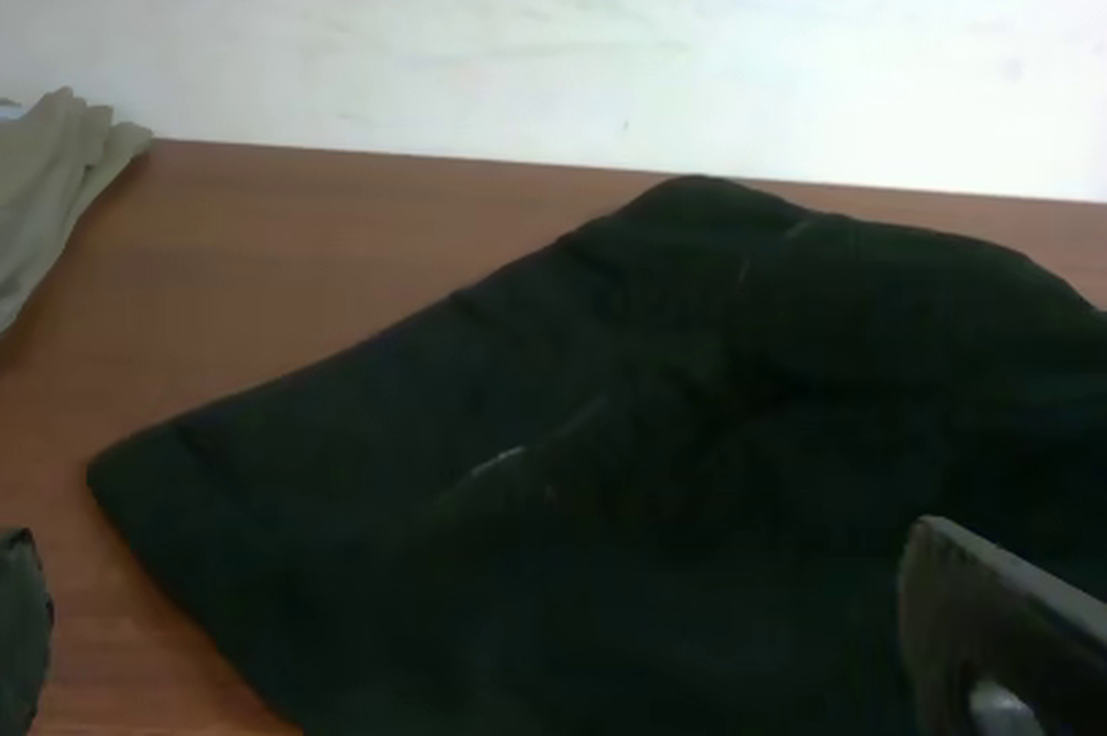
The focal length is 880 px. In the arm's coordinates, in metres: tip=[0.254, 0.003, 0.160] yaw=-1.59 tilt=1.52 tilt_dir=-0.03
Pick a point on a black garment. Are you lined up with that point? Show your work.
Black garment: pixel (534, 529)
Where the gripper would land, going straight down: below the image
Offset right in the image ≈ 0.038 m
Offset up in the image ≈ 0.172 m
Image right, in the arm's axes = (cos(yaw), sin(yaw)) = (cos(-1.59), sin(-1.59)) = (-0.019, -1.000)
Image up, in the arm's axes = (-sin(yaw), cos(yaw)) = (1.000, -0.019)
Move = offset right × image right + offset up × image up = 0.038 × (-0.019, -1.000) + 0.172 × (1.000, -0.019) = (0.171, -0.041) m
New position = tip + move = (0.254, 0.003) + (0.171, -0.041) = (0.425, -0.038) m
Distance to move = √(0.171² + (-0.041)²) = 0.176 m
Lined up (within 0.02 m)? 0.176 ≥ 0.02, so no
